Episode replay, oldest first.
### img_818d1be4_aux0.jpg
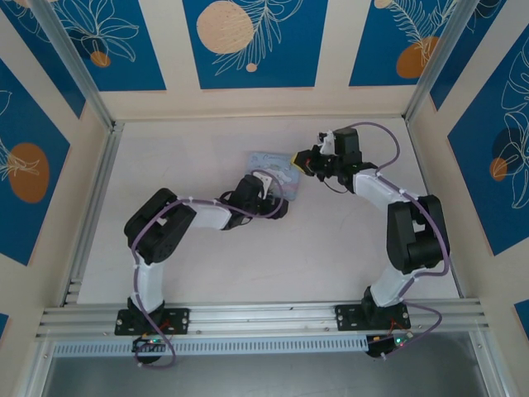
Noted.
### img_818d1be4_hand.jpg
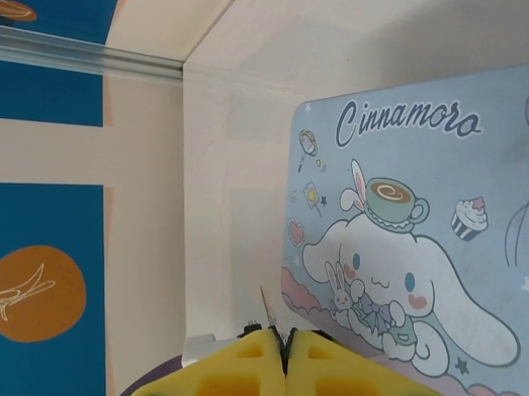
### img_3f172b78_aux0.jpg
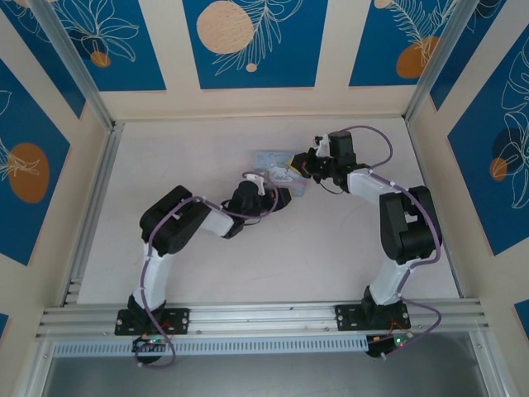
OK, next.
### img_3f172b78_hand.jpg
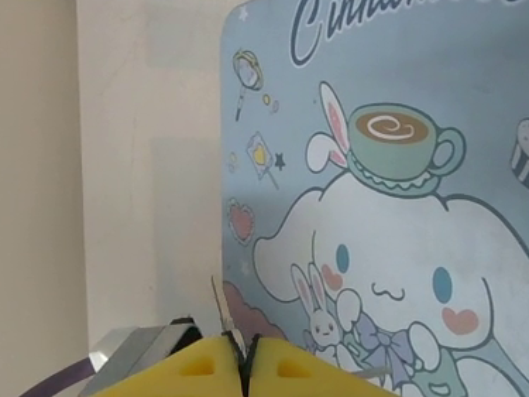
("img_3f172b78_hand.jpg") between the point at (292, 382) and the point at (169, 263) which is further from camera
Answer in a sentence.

The point at (169, 263) is further away.

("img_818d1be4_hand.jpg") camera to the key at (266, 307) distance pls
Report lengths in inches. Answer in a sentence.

I'd estimate 16.7 inches.

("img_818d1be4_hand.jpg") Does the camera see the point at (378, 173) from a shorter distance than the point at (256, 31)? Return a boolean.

True

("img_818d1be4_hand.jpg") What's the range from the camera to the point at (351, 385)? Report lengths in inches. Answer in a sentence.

It's 2.7 inches away.

